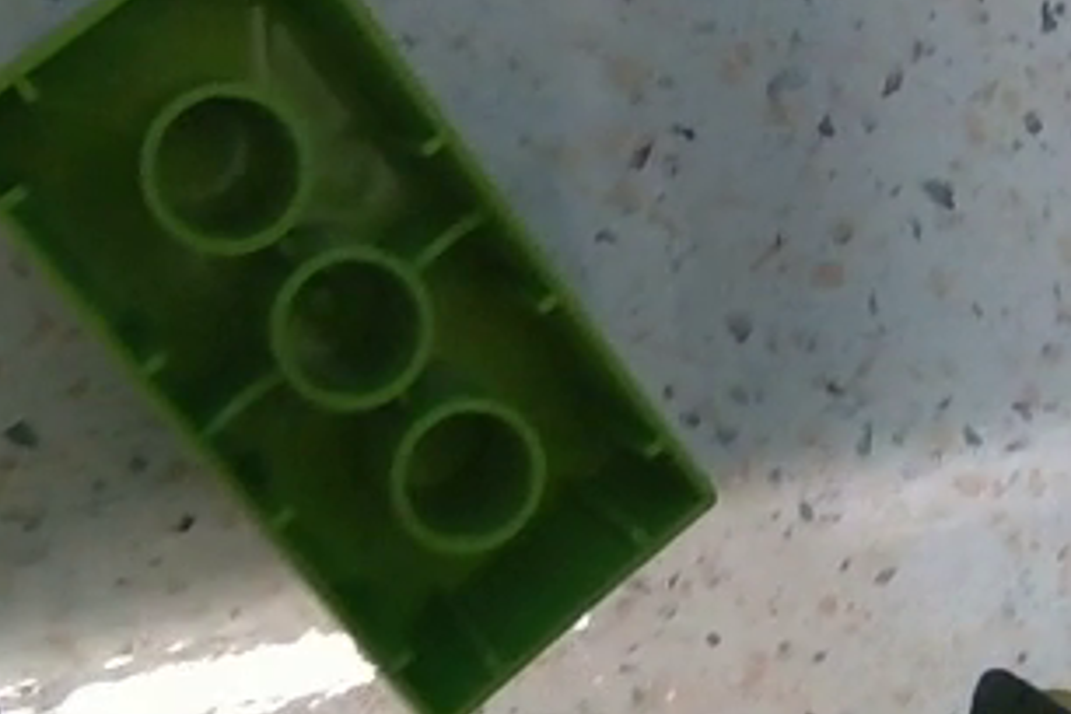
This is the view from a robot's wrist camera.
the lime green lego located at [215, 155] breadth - 3.1 cm
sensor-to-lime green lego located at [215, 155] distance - 10.9 cm
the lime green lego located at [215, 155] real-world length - 6.3 cm
